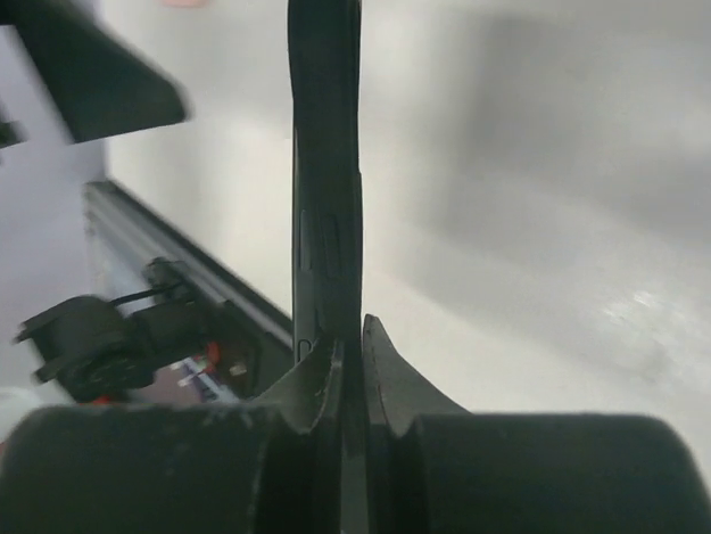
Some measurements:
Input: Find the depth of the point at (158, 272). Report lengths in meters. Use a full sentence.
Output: The camera is separated from the point at (158, 272) by 0.503 meters.
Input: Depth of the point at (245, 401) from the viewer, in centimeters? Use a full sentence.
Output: Seen from the camera, the point at (245, 401) lies at a depth of 45.4 centimeters.
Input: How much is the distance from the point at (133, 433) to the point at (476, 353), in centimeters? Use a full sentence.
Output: Taking depth into account, the point at (133, 433) and the point at (476, 353) are 25.1 centimeters apart.
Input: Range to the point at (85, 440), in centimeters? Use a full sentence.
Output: The point at (85, 440) appears at a camera distance of 3.2 centimeters.
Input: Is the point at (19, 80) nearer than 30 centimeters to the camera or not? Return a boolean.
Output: false
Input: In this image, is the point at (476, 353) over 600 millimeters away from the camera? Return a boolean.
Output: false
